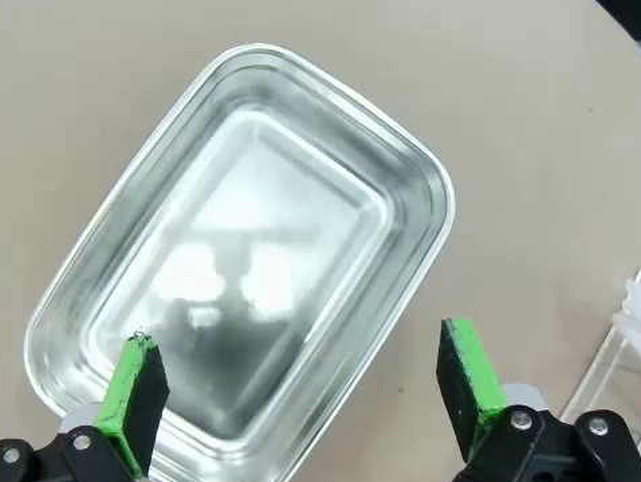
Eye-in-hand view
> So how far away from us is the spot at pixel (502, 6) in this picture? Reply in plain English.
By my estimate, the spot at pixel (502, 6) is 28.5 cm from the camera.
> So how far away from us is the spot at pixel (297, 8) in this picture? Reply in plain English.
By my estimate, the spot at pixel (297, 8) is 27.1 cm from the camera.
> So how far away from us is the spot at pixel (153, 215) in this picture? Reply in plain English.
By my estimate, the spot at pixel (153, 215) is 23.8 cm from the camera.
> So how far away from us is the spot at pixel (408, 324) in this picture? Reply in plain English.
By my estimate, the spot at pixel (408, 324) is 25.1 cm from the camera.
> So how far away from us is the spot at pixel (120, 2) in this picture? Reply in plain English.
By my estimate, the spot at pixel (120, 2) is 25.9 cm from the camera.
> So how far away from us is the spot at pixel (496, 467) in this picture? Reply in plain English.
By my estimate, the spot at pixel (496, 467) is 8.1 cm from the camera.
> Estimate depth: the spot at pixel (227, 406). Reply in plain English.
The estimated depth of the spot at pixel (227, 406) from the camera is 23.3 cm.
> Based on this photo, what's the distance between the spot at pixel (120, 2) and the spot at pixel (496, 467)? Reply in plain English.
A string stretched from the spot at pixel (120, 2) to the spot at pixel (496, 467) would measure 30.4 cm.
